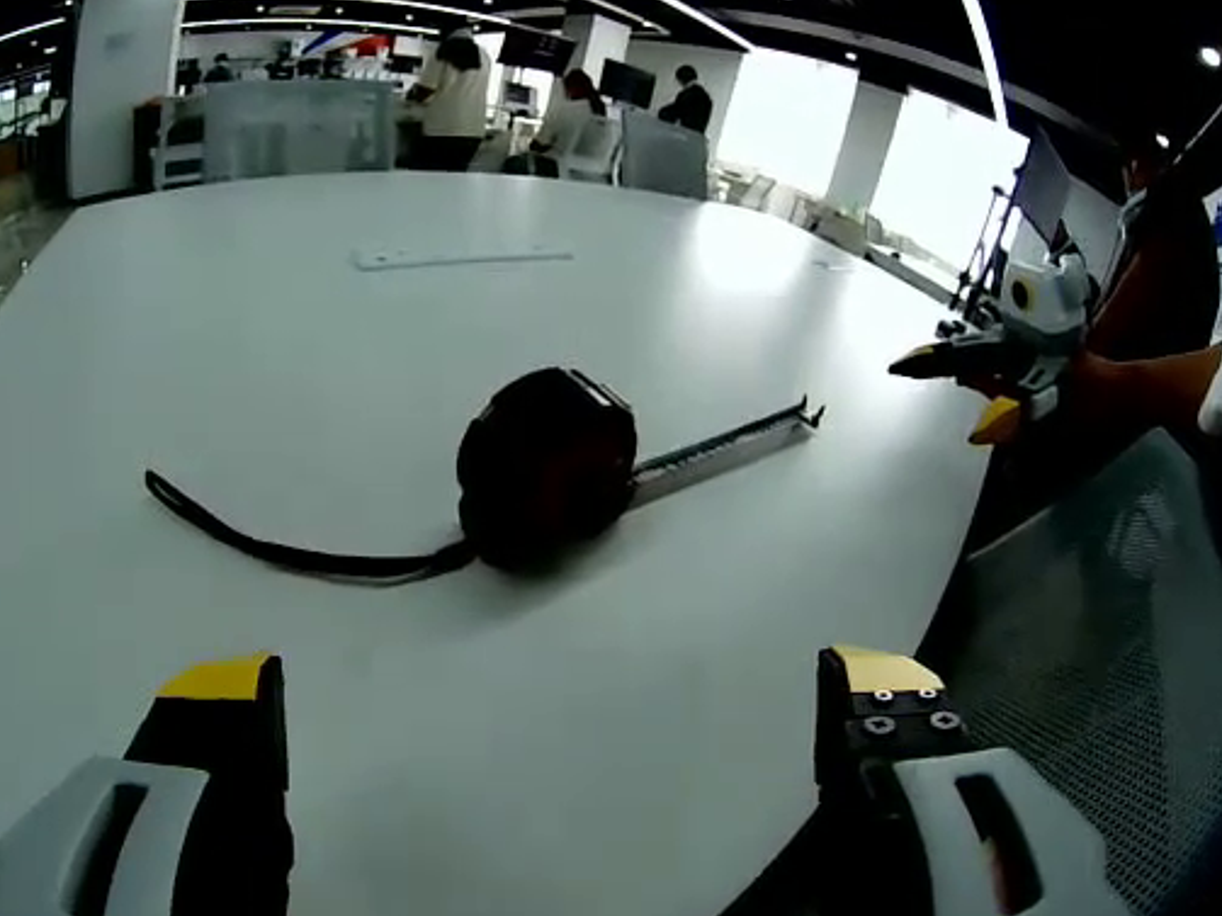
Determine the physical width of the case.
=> about 8.5 cm
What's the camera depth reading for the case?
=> about 21.2 cm
